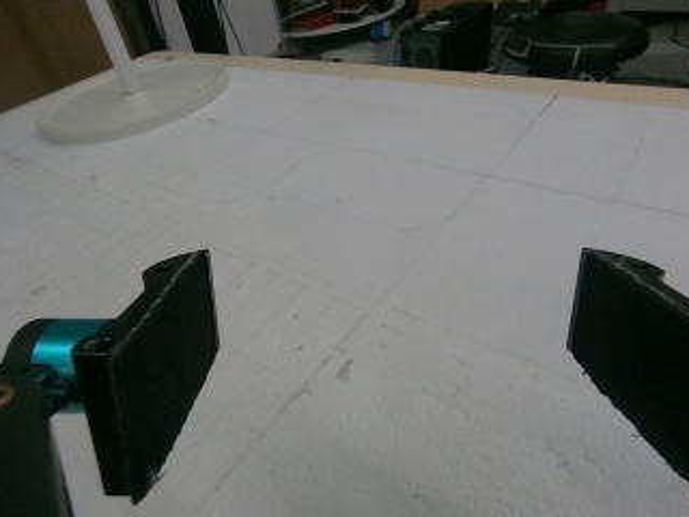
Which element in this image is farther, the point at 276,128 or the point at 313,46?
the point at 313,46

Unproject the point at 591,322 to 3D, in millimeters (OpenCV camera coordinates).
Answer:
(51, 13, 97)

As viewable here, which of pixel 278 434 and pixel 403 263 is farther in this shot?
pixel 403 263

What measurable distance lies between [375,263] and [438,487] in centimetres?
11.8

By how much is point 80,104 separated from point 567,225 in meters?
0.526

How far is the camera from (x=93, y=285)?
10.67 inches

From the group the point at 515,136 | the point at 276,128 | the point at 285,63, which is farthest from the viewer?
the point at 285,63

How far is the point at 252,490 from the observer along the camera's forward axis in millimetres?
161

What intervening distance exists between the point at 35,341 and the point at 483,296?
7.06 inches

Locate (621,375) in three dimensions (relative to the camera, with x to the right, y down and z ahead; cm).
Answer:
(5.2, 2.2, 8.8)

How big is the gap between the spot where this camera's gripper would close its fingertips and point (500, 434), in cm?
8.7

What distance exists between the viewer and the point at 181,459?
0.175 m

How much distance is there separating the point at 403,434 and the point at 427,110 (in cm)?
28.3

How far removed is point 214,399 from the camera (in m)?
0.194

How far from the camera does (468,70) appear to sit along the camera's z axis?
5.496 feet

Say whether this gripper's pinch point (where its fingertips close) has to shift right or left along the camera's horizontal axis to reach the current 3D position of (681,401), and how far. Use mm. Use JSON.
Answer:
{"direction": "right", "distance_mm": 45}

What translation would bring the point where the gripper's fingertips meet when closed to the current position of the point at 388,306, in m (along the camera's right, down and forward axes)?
(0.012, 0.016, 0.106)

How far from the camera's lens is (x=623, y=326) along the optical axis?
0.087 metres

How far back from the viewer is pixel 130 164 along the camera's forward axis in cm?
39.8

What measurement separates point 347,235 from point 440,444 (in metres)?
0.134

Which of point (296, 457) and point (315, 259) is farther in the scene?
point (315, 259)

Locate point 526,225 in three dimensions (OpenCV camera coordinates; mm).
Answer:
(97, -18, 248)

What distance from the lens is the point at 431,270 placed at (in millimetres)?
233

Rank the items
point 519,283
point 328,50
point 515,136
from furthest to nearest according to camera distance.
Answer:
1. point 328,50
2. point 515,136
3. point 519,283

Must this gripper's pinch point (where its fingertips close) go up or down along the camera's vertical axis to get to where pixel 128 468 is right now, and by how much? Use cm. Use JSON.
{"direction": "down", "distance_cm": 2.4}

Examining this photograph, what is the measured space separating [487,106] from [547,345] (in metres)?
0.240

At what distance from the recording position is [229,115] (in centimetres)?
44.9
